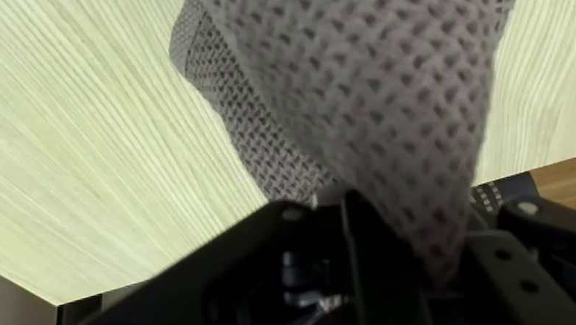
Q1. Depth-wise, how much farther is pixel (22,118) than pixel (222,252)?
A1. 31.1 centimeters.

Q2. What's the distance from my viewpoint to pixel (530,107)?
A2. 54.3 centimeters.

Q3. the depth at pixel (199,296)?
A3. 9.5 centimeters.

Q4. is the camera less than 90 centimeters away from pixel (112,9)
(yes/no)
A4. Yes.

Q5. Looking at this photo, what's the depth of pixel (489,124)?
A5. 55.4 centimeters.

Q6. From this vantage point, how far off is pixel (127,219)?
A6. 57.0 centimeters.

